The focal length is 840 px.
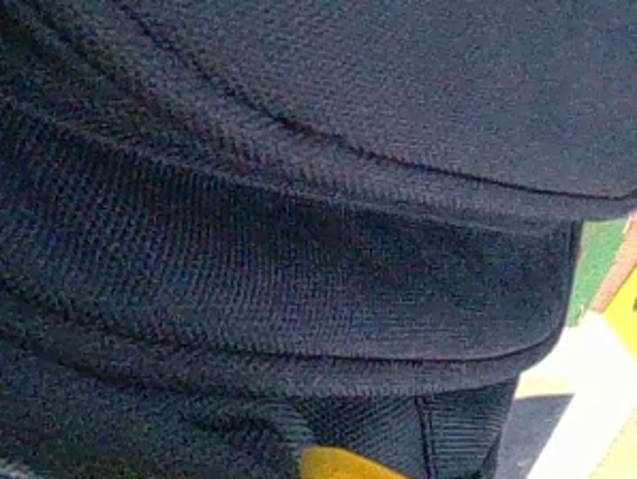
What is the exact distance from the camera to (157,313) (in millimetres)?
81

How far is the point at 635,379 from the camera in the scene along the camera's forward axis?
0.71m

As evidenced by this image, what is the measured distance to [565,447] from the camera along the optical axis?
67.4 cm

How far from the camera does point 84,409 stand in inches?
2.93

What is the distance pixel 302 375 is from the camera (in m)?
0.09

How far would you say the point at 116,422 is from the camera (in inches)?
2.97
